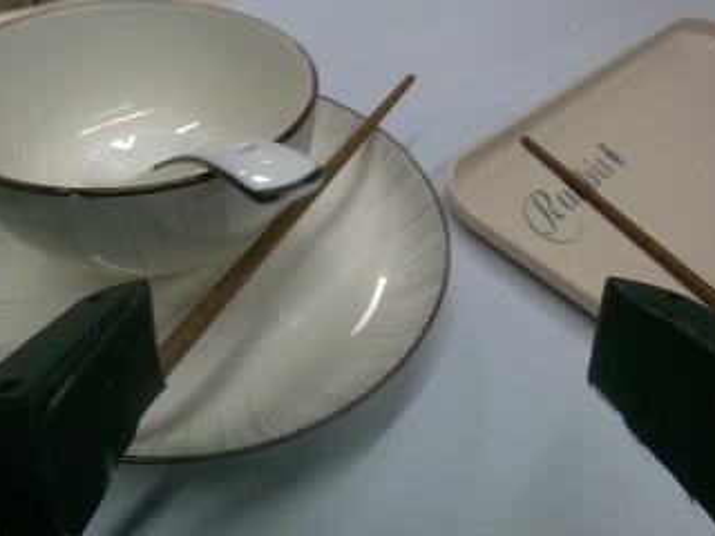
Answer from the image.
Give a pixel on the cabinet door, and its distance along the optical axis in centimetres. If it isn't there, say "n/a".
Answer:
n/a
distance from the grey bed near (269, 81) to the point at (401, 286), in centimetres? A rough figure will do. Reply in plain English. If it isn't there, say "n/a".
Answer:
n/a
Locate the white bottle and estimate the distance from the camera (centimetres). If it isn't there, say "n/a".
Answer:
n/a
